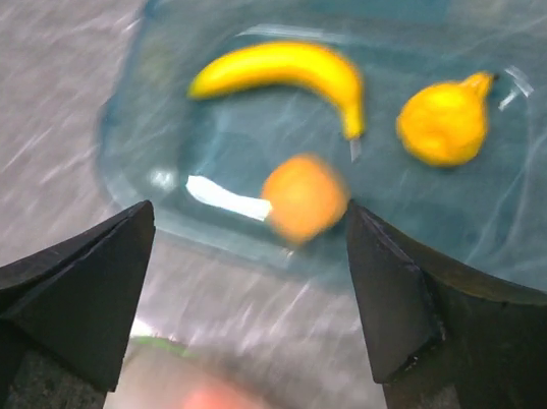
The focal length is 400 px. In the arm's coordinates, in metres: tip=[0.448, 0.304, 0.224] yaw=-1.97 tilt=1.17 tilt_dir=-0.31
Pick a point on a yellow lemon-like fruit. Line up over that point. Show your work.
Yellow lemon-like fruit: at (442, 121)
Spot straight below the gripper: (303, 252)
Gap right in the picture ≈ 0.109 m
Gap up in the picture ≈ 0.088 m
Picture right, in the arm's axes = (cos(yaw), sin(yaw)) = (cos(-1.97), sin(-1.97)) = (-0.389, -0.921)
Picture up, in the arm's axes = (-sin(yaw), cos(yaw)) = (0.921, -0.389)
Move = gap right · picture right + gap up · picture up = 0.109 · (-0.389, -0.921) + 0.088 · (0.921, -0.389) = (0.039, -0.135) m
Goal = tip + move = (0.448, 0.304) + (0.039, -0.135) = (0.487, 0.169) m
Length of the move = √(0.039² + (-0.135)²) = 0.141 m
Lined up before the move (within 0.02 m)? 0.141 ≥ 0.02, so no
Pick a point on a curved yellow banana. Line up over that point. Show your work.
Curved yellow banana: at (279, 73)
Spot straight below the gripper: (303, 252)
Gap right in the picture ≈ -0.015 m
Gap up in the picture ≈ 0.150 m
Picture right, in the arm's axes = (cos(yaw), sin(yaw)) = (cos(-1.97), sin(-1.97)) = (-0.389, -0.921)
Picture up, in the arm's axes = (-sin(yaw), cos(yaw)) = (0.921, -0.389)
Move = gap right · picture right + gap up · picture up = -0.015 · (-0.389, -0.921) + 0.150 · (0.921, -0.389) = (0.144, -0.045) m
Goal = tip + move = (0.448, 0.304) + (0.144, -0.045) = (0.592, 0.259) m
Length of the move = √(0.144² + (-0.045)²) = 0.151 m
Lined up before the move (within 0.02 m)? 0.151 ≥ 0.02, so no
